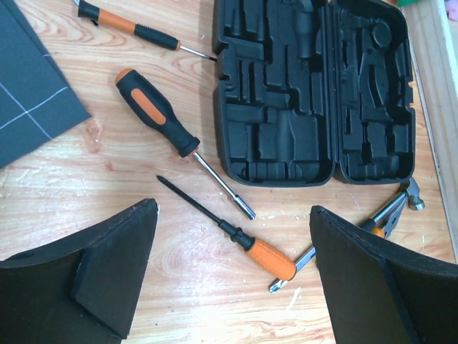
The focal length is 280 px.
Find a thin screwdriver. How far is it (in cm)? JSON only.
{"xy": [266, 256], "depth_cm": 30.2}
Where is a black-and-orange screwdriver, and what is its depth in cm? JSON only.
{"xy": [89, 11], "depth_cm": 24.7}
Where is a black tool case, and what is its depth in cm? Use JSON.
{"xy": [313, 97], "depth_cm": 33.7}
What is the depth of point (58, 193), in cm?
24.6
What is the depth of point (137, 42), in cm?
28.0
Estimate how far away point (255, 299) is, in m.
0.320
